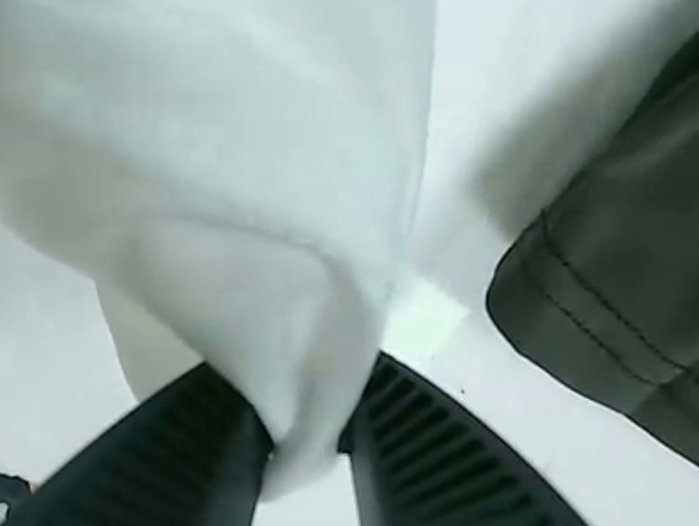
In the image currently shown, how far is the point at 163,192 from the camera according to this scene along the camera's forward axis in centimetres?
12.8

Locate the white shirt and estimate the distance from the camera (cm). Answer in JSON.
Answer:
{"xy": [181, 128], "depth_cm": 12.8}

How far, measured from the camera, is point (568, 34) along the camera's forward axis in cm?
14.9

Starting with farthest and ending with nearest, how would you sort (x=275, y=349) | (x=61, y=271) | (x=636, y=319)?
(x=61, y=271) > (x=636, y=319) > (x=275, y=349)

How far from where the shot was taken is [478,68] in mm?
154

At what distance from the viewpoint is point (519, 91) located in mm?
155

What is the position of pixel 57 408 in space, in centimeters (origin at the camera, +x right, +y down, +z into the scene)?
(-7.6, 3.8, 21.2)

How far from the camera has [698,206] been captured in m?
0.143

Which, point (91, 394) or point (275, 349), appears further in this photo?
point (91, 394)

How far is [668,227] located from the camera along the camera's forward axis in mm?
145

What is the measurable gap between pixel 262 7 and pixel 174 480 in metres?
0.078

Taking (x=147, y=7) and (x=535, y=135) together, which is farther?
(x=535, y=135)

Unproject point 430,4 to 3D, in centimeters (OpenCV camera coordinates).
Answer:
(1.5, -4.8, 14.5)

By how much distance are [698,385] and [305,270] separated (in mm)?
86

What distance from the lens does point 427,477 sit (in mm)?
99

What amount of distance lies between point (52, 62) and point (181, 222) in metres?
0.034

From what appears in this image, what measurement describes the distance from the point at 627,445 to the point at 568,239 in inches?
3.00

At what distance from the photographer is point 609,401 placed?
6.40 inches
